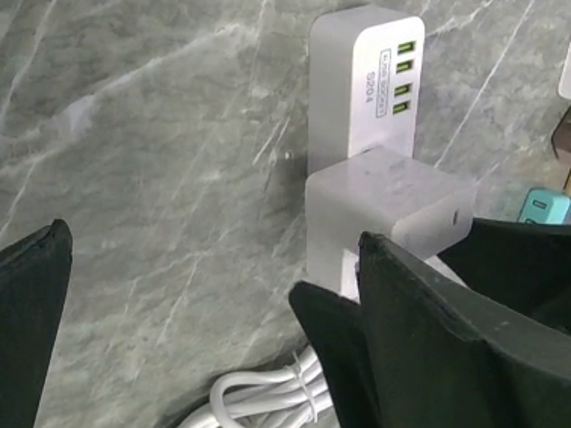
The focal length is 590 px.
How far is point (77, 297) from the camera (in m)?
0.256
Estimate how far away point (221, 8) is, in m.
0.250
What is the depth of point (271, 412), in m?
0.343
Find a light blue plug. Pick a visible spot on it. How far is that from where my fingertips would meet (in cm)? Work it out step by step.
Where the fingertips would meet: at (213, 242), depth ≈ 14.9 cm
Light blue plug: at (549, 206), depth ≈ 52.2 cm
Forward = object depth - fingertip depth = 52.2 - 14.9 = 37.3 cm
Right of the fingertips ≈ 28.3 cm
Down from the fingertips ≈ 1.3 cm
Distance = √(forward² + right² + down²) = √(37.3² + 28.3² + 1.3²) = 46.8 cm
